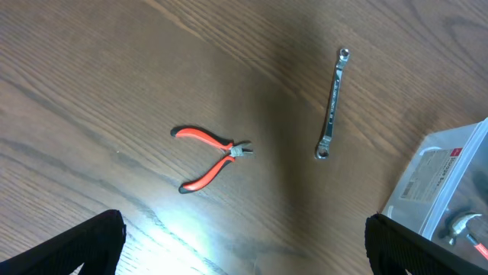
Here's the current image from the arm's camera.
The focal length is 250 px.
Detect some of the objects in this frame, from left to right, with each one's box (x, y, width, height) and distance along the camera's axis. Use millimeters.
1. red pliers: [171, 126, 82, 68], 330 mm
2. silver wrench: [316, 48, 34, 112], 351 mm
3. clear plastic box: [382, 118, 106, 152], 270 mm
4. metal tool with red handle: [448, 212, 40, 48], 350 mm

